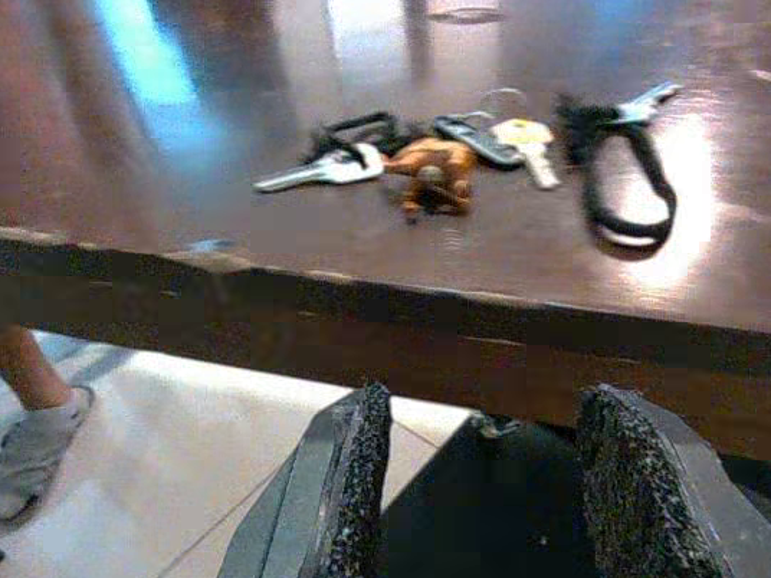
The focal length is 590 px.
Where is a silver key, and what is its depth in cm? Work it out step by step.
Location: (337, 168)
Endpoints: (255, 188), (379, 157)
Size in the image = √((379 - 255)² + (188 - 157)²) = 128 px
Physical size ≈ 4.9 cm
Distance = focal length · physical size / size in the image = 590 · 4.9 / 128 = 22.6 cm
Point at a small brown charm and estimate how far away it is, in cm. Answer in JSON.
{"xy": [439, 166], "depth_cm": 20.5}
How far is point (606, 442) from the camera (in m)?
0.098
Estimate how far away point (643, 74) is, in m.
0.277
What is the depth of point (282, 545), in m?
0.072
